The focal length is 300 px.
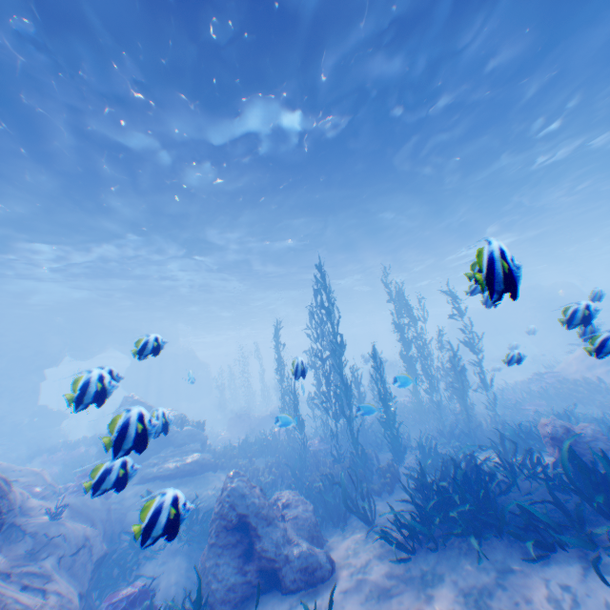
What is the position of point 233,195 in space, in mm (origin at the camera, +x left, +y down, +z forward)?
(3305, -5079, 14195)

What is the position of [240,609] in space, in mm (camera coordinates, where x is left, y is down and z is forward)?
(1228, 5811, 5820)

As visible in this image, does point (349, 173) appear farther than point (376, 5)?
Yes

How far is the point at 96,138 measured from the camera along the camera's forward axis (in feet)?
32.7

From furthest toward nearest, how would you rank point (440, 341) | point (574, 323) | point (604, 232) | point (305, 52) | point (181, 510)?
point (604, 232)
point (440, 341)
point (305, 52)
point (574, 323)
point (181, 510)

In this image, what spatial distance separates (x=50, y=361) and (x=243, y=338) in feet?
120

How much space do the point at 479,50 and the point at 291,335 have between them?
62.2m

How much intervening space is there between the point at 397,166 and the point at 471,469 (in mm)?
12286

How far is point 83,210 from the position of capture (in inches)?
529

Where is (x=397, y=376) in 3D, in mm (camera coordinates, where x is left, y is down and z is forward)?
(-2201, 1682, 7223)

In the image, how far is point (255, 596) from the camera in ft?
19.8

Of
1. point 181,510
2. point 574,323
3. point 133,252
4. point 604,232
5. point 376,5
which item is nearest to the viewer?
point 181,510

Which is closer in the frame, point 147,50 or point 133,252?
point 147,50

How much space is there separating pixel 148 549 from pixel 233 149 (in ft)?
44.6

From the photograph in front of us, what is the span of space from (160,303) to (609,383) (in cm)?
3151

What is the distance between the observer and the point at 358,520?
28.6 feet

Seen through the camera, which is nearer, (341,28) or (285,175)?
(341,28)

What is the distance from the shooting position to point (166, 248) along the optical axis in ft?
59.6

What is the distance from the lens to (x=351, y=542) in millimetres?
7191

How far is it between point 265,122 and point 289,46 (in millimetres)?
2565

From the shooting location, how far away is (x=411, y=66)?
9.26 m

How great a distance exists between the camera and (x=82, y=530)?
7898 millimetres

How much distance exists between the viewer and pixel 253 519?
669 centimetres
